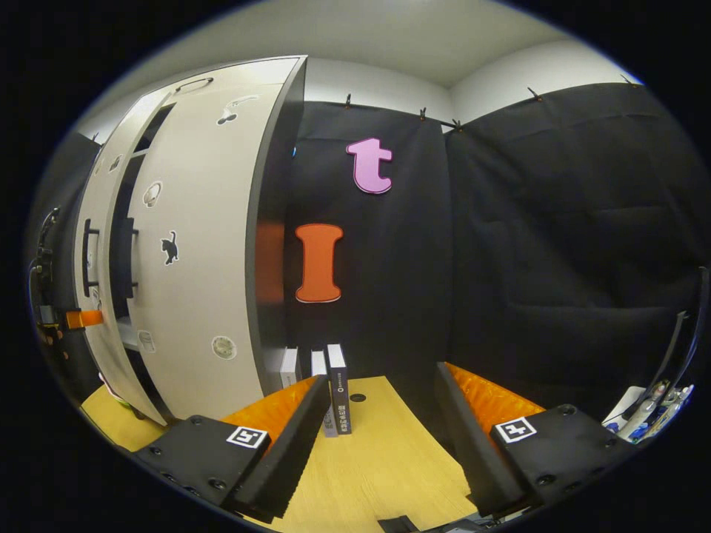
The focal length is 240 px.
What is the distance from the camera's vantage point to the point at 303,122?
0.872 meters

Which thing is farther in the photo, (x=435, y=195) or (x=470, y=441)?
(x=435, y=195)

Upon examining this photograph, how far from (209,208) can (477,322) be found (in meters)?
0.981

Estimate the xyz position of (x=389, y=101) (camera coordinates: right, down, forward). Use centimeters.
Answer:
(17.3, -110.9, 105.2)

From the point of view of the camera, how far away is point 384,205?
0.957 metres

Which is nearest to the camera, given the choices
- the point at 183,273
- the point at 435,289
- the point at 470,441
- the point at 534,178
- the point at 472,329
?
the point at 470,441

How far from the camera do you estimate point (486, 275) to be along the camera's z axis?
83.7 centimetres

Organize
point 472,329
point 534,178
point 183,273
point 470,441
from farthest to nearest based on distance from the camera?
point 472,329 > point 534,178 > point 183,273 > point 470,441

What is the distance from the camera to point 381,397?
70.9 centimetres

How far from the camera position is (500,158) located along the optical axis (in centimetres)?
76.7

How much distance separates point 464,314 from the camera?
3.012 ft

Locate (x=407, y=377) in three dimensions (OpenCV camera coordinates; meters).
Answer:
(0.234, 0.585, 0.967)

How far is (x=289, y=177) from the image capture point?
0.668 m

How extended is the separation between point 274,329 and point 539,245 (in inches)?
34.38

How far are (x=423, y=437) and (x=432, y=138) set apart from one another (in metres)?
1.418

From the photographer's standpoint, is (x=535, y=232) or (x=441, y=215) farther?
(x=441, y=215)

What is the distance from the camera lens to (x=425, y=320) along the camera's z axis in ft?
3.196

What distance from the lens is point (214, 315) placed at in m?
0.335

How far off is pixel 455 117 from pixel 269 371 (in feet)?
5.528

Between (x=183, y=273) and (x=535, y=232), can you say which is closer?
(x=183, y=273)

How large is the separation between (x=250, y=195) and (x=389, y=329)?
2.656 ft

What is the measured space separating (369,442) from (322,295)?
24.36 inches

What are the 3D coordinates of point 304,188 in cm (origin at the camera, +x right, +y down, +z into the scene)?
(-20.9, -35.7, 89.1)
